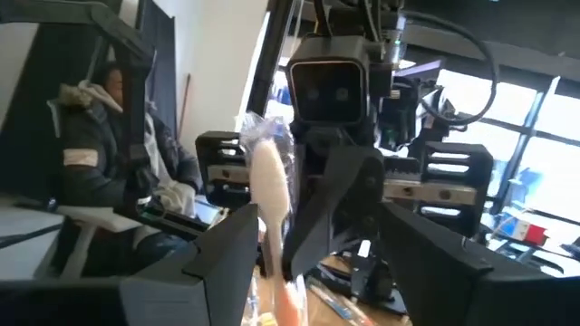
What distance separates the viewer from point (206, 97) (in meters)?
3.148

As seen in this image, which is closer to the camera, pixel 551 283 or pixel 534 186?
pixel 551 283

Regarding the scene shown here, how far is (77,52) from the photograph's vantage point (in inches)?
79.86

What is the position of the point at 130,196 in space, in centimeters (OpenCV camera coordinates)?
(-39.0, 8.0, 69.0)

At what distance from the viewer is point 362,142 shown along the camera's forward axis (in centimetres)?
19.3

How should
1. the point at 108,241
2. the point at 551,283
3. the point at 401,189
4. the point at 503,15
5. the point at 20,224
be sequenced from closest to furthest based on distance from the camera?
1. the point at 551,283
2. the point at 401,189
3. the point at 108,241
4. the point at 20,224
5. the point at 503,15

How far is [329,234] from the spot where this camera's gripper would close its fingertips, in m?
0.043

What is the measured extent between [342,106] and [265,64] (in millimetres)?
442

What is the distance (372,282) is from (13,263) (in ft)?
6.258

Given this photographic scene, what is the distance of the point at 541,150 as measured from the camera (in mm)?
3055

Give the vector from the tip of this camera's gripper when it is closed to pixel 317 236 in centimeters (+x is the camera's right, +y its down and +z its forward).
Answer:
(-0.1, 1.6, 2.6)

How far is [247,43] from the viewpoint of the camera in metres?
3.035

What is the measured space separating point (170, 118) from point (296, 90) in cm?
263.3

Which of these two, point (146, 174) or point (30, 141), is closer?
point (146, 174)

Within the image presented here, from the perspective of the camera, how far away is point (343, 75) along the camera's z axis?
17.3cm

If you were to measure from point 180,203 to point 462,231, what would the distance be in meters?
1.085

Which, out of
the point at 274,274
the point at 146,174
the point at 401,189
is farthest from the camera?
the point at 146,174

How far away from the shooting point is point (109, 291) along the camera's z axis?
34mm

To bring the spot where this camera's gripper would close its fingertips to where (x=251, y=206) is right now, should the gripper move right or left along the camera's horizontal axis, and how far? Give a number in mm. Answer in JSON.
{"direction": "left", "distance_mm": 26}

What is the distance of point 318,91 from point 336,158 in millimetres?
48

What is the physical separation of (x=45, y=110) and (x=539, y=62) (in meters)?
4.313

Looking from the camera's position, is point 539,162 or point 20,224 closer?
point 20,224

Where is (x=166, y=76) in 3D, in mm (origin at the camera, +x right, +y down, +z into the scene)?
(-1086, -720, 2446)

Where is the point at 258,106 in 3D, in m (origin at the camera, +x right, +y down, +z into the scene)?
(-0.077, -0.115, 0.605)

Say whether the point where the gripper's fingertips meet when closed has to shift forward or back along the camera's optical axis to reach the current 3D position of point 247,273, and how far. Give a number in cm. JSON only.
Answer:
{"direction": "back", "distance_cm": 2.1}

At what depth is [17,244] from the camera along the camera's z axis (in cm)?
168.9

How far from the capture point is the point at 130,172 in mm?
676
